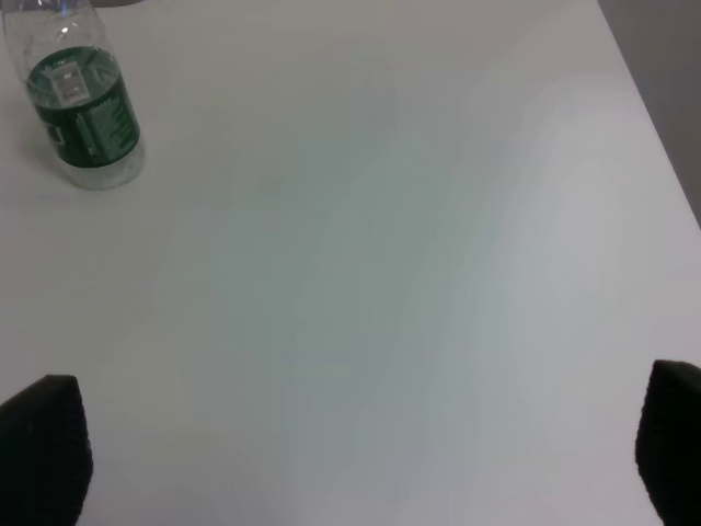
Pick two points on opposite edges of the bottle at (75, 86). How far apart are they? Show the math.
Actual size ≈ 5.2 cm
Opposite edges: (31, 103), (120, 70)
Size in pixels = √((120 − 31)² + (103 − 70)²) = 95 px
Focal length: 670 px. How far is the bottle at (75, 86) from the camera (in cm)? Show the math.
Distance = focal length × actual size ÷ size in pixels = 670 × 5.2 ÷ 95 = 36.7 cm
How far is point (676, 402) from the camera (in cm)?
11.1
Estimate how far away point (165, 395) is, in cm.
36.0
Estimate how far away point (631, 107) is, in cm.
54.9
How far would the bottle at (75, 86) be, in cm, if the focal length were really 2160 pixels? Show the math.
Distance = focal length × actual size ÷ size in pixels = 2160 × 5.2 ÷ 95 = 118.2 cm
